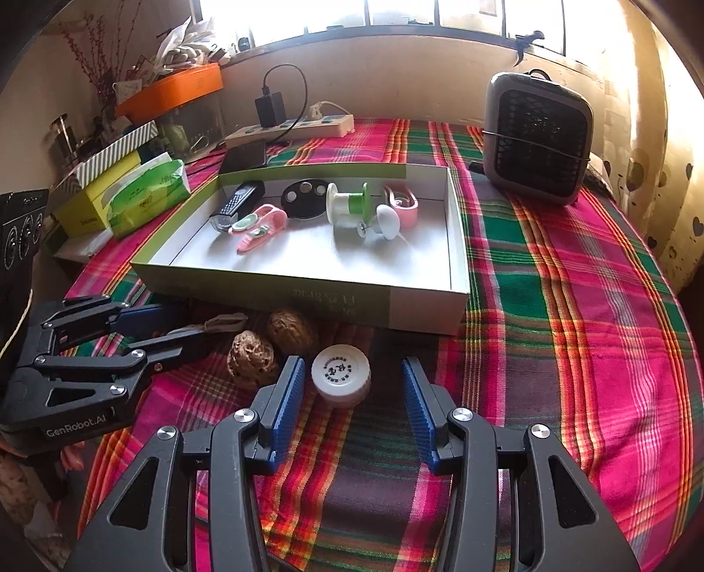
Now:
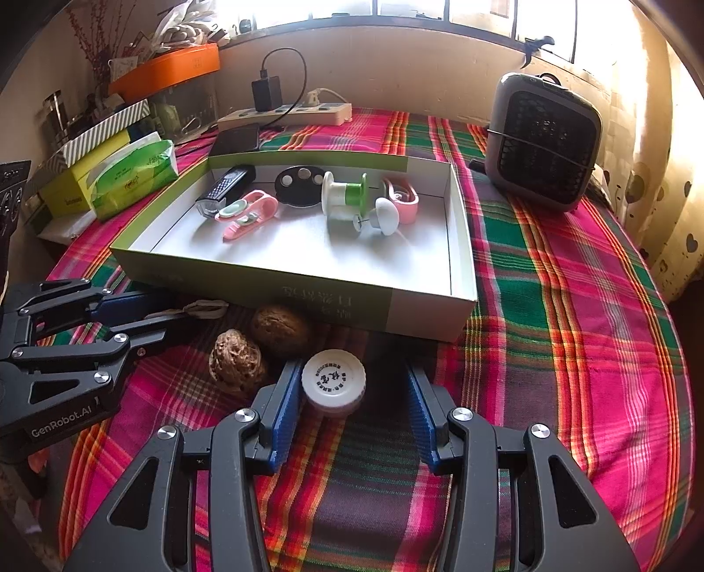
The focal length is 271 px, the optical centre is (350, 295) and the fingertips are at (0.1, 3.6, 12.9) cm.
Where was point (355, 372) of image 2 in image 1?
[360, 364]
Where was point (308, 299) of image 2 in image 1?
[316, 300]
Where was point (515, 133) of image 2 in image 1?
[508, 132]
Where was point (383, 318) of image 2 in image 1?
[385, 315]
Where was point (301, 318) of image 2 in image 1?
[309, 319]
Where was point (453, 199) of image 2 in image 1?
[450, 201]
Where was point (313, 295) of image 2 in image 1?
[321, 295]
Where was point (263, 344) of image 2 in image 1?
[276, 343]
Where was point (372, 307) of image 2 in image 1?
[374, 304]
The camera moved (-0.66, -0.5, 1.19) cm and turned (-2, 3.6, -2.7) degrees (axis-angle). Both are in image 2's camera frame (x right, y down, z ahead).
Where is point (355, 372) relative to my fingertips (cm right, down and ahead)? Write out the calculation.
Same point in image 1: (360, 364)
Lens distortion: small
With the camera's turn undone = (360, 364) rotated by (2, -3.6, 2.7) degrees = (340, 354)
Disparity in y = 354 - 372 = -18 px
Pixels from centre = 354 - 295 = 59 px
Depth = (focal length * move down - pixels from centre * move ahead) / disparity = (271 * (-0.5) - 59 * 1.19) / (-18) = (-135.5 - 70.21) / (-18) = -205.71 / (-18) = 11.4 cm
Right of the camera = (x - centre x) * depth / focal length = (355 - 350) * 11.4 / 271 = 0.2 cm
Down from the camera = (y - centre y) * depth / focal length = (372 - 295) * 11.4 / 271 = 3.2 cm
Offset = (right, down, depth) - fingertips = (0.2, 3.2, 11.4) - (0.1, 3.6, 12.9) = (0.1, -0.4, -1.5) cm
Between the fingers? yes
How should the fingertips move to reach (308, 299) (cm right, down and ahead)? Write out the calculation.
Same point in image 1: (316, 300)
Lens distortion: small
With the camera's turn undone = (316, 300) rotated by (2, -3.6, 2.7) degrees = (299, 289)
Disparity in y = 289 - 299 = -10 px
Pixels from centre = 289 - 295 = -6 px
Depth = (focal length * move down - pixels from centre * move ahead) / disparity = (271 * (-0.5) - (-6) * 1.19) / (-10) = (-135.5 - (-7.14)) / (-10) = -128.36 / (-10) = 12.8 cm
Right of the camera = (x - centre x) * depth / focal length = (308 - 350) * 12.8 / 271 = -2.0 cm
Down from the camera = (y - centre y) * depth / focal length = (299 - 295) * 12.8 / 271 = 0.2 cm
Offset = (right, down, depth) - fingertips = (-2.0, 0.2, 12.8) - (0.1, 3.6, 12.9) = (-2.1, -3.4, -0.1) cm
Between the fingers? no
